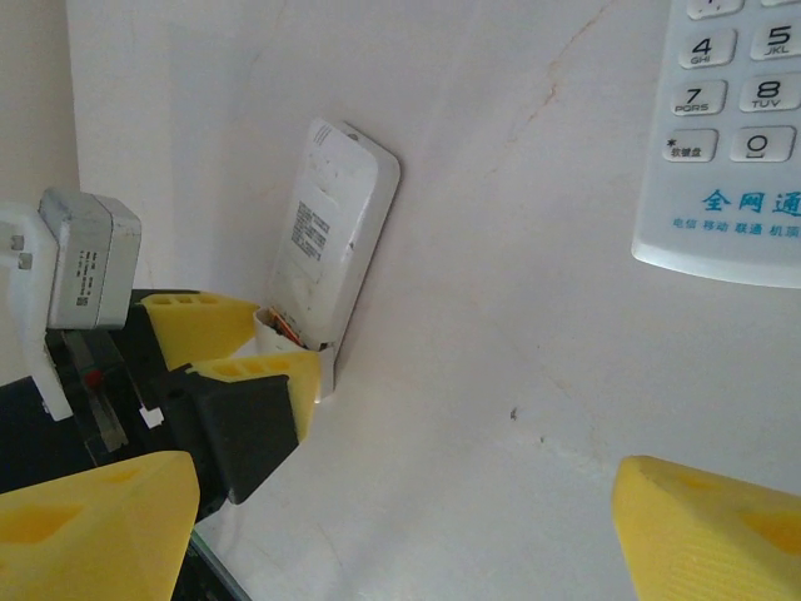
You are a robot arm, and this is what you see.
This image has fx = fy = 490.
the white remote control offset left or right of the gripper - 72 mm right
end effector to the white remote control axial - 40 mm
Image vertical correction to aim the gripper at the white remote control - up
